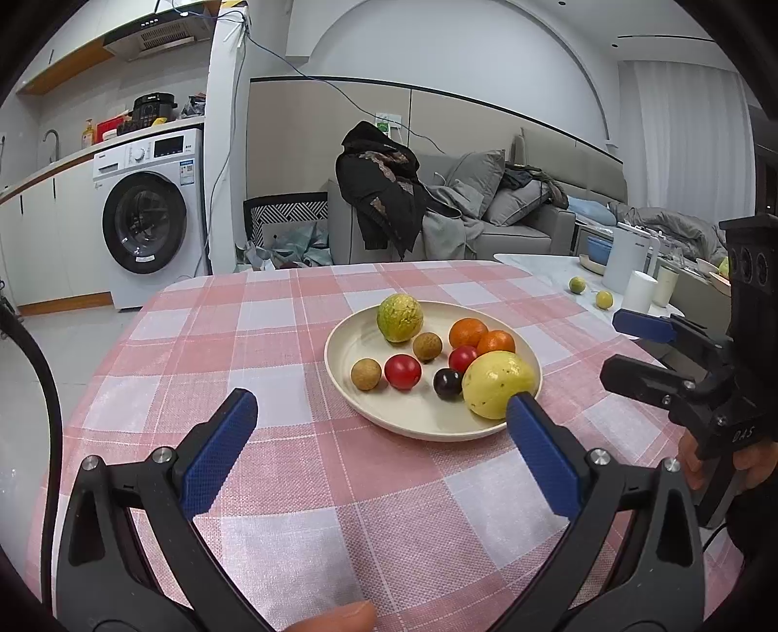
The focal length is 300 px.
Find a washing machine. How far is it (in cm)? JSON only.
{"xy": [151, 219], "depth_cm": 127.8}
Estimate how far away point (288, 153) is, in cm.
188.8
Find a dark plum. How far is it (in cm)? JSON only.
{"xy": [448, 383], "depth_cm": 27.2}
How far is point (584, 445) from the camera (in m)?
0.215
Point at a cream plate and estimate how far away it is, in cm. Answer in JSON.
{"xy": [341, 350], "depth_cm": 32.5}
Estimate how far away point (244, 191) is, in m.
1.848
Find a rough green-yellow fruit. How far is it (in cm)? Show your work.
Position in the image: (400, 317)
Opposite edges: (378, 328), (421, 307)
Size in the image = √((421 - 378)² + (328 - 307)²) = 48 px
Physical size ≈ 5.6 cm
Distance = focal length × physical size / size in the image = 300 × 5.6 / 48 = 35.0 cm
